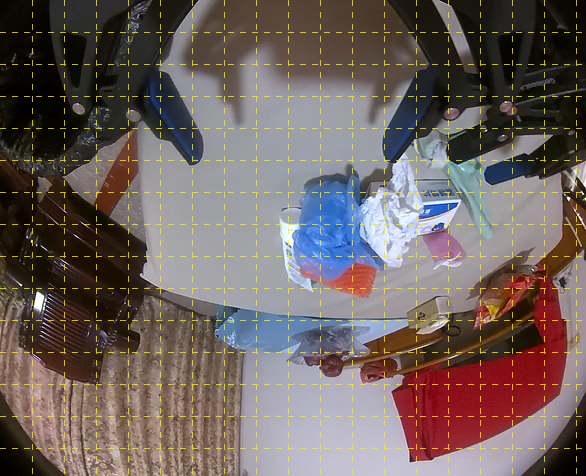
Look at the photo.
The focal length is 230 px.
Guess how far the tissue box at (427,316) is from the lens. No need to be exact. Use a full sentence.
The tissue box at (427,316) appears at a camera distance of 0.51 m.
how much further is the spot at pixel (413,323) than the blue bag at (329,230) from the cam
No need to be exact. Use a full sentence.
The difference in camera distance, the spot at pixel (413,323) minus the blue bag at (329,230), is 0.37 m.
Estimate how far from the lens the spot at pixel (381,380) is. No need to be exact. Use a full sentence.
From where the picture was taken, the spot at pixel (381,380) is about 1.32 m away.
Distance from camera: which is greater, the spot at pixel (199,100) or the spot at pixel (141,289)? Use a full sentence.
Of the spot at pixel (199,100) and the spot at pixel (141,289), the one with the larger depth is the spot at pixel (141,289).
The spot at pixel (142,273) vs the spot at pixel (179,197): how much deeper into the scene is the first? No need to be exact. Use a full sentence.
The offset in depth of the spot at pixel (142,273) relative to the spot at pixel (179,197) is 0.18 m.
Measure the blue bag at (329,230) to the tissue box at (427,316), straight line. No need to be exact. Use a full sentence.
The 3D distance between the blue bag at (329,230) and the tissue box at (427,316) comes to 0.54 m.
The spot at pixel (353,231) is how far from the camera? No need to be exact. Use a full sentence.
The photo places the spot at pixel (353,231) at a depth of 0.19 m.
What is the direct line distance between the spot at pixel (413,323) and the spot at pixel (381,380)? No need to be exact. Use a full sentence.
The 3D distance between the spot at pixel (413,323) and the spot at pixel (381,380) comes to 1.22 m.
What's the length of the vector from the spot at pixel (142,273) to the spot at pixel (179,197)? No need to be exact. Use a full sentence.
The vector from the spot at pixel (142,273) to the spot at pixel (179,197) has a length of 0.30 m.
